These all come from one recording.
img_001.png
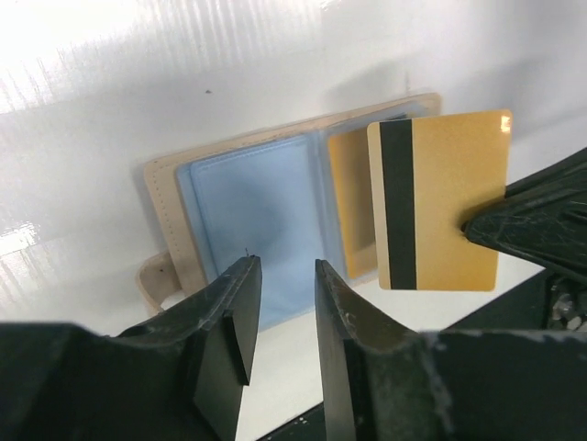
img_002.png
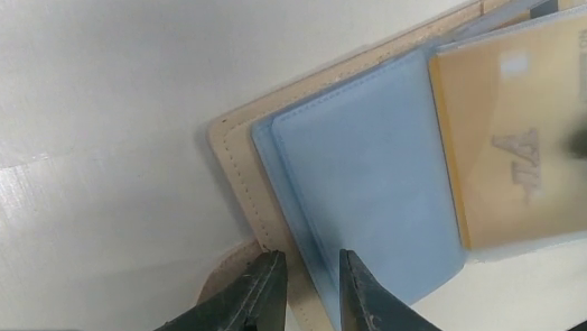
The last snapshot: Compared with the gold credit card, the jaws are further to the left in the image.
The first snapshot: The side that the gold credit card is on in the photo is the right.
